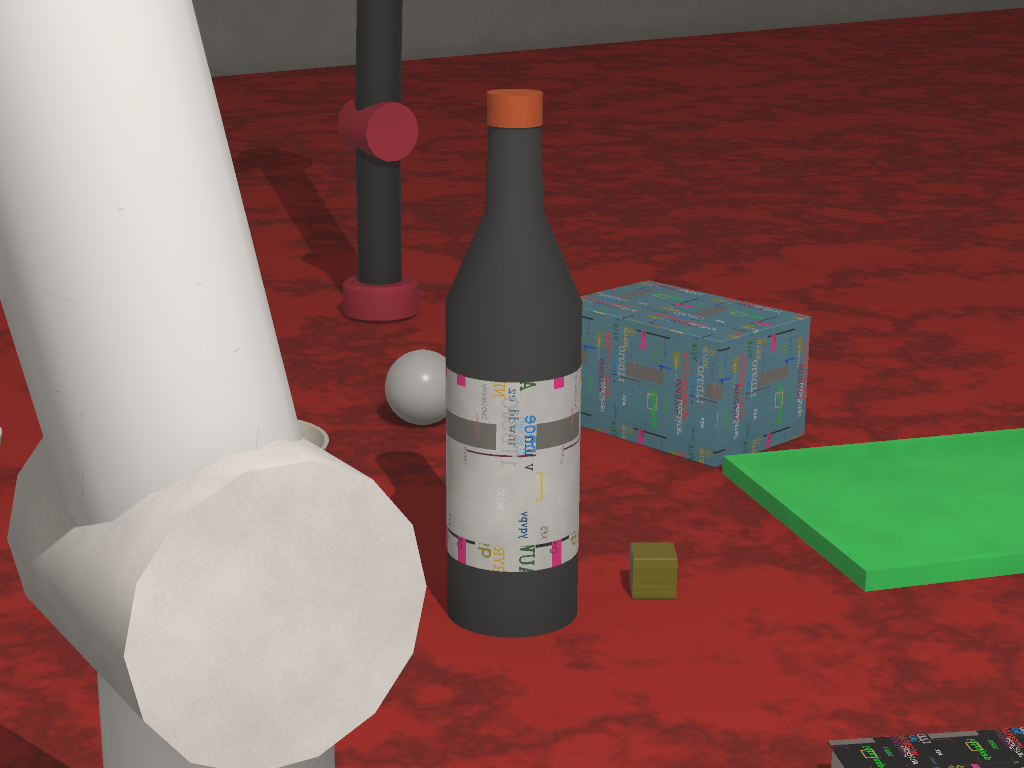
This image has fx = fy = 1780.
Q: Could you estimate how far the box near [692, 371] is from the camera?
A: 1.28 m
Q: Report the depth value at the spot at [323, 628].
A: 0.55 m
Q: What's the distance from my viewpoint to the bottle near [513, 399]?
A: 0.96 m
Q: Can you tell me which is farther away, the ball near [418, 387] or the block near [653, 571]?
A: the ball
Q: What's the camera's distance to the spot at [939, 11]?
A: 4.99 m
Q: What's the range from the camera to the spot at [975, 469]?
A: 1.27 m
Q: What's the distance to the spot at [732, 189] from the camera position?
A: 2.35 m
